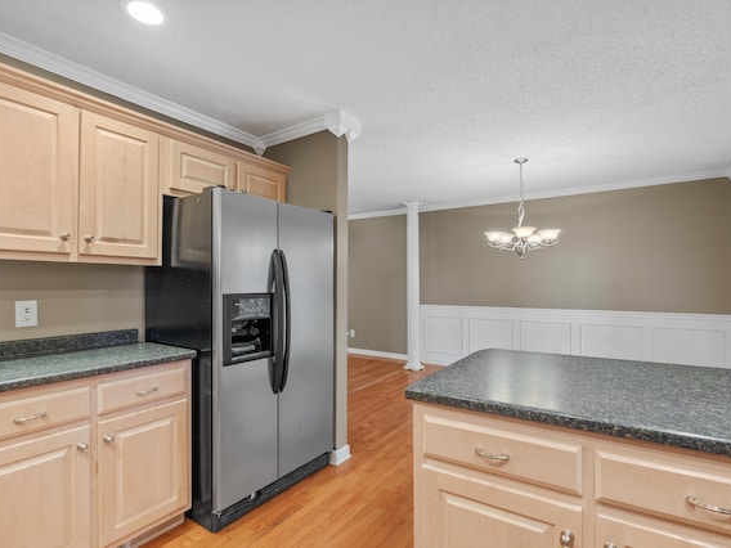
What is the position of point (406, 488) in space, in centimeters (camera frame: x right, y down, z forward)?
(26, 135, 243)

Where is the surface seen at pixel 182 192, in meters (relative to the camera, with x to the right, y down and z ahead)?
(-1.08, -0.48, 2.27)

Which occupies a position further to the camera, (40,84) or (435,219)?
(435,219)

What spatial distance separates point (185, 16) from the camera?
1.68 metres

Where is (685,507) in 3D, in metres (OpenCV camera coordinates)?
(0.79, 0.57, 0.94)

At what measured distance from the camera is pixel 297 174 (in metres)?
2.93

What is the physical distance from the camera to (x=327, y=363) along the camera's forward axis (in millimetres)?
2609

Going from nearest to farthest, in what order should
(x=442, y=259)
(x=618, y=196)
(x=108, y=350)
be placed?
1. (x=108, y=350)
2. (x=618, y=196)
3. (x=442, y=259)

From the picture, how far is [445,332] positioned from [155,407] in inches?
177

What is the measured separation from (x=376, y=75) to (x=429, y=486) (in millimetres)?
2049

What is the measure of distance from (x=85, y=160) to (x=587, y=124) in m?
3.20

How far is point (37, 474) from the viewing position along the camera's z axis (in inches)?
58.9

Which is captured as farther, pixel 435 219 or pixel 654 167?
pixel 435 219

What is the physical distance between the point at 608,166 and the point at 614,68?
81.8 inches

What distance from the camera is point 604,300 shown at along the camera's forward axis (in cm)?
467

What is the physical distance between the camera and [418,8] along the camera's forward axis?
5.39 feet

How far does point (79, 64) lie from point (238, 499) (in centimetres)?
248

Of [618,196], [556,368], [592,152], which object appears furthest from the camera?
[618,196]

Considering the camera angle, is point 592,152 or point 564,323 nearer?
point 592,152

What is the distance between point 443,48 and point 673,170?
356cm

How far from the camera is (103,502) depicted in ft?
5.47

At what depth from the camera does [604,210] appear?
468 cm

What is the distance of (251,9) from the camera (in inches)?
64.7
